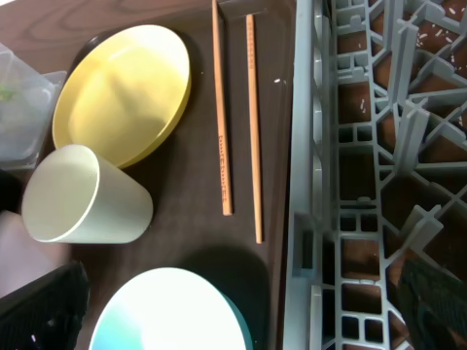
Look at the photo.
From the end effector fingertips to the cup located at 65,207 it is 209 mm.
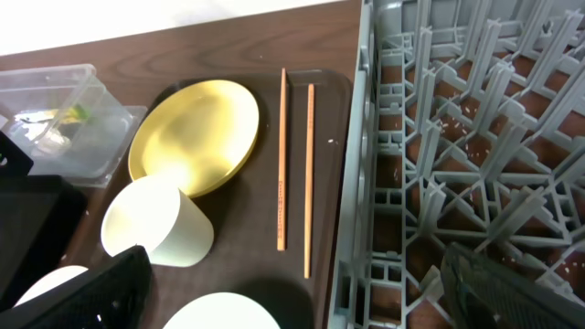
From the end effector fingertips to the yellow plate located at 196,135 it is 342 mm.
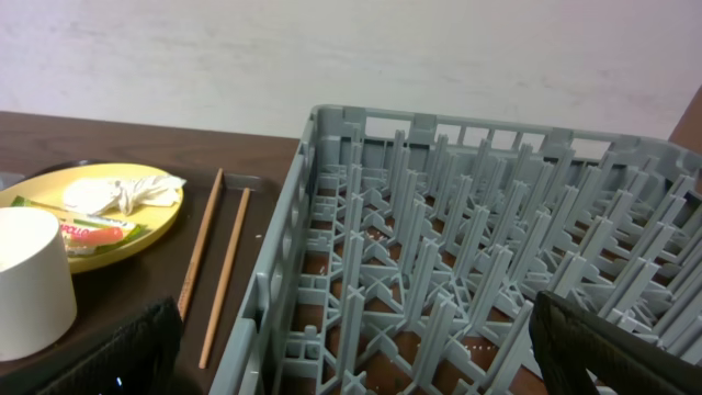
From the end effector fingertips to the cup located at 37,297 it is 244 mm.
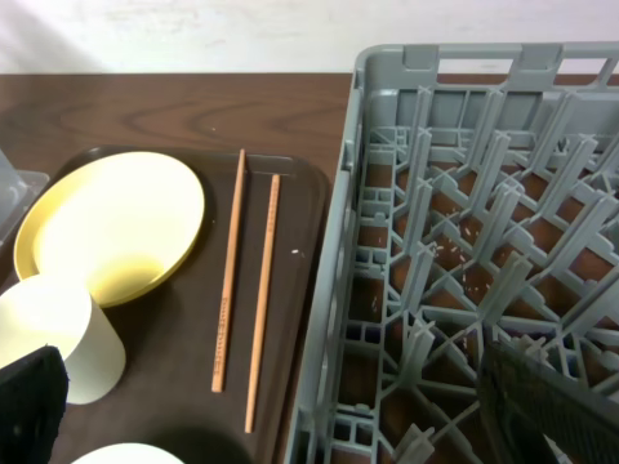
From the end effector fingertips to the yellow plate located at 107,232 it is 353 mm.
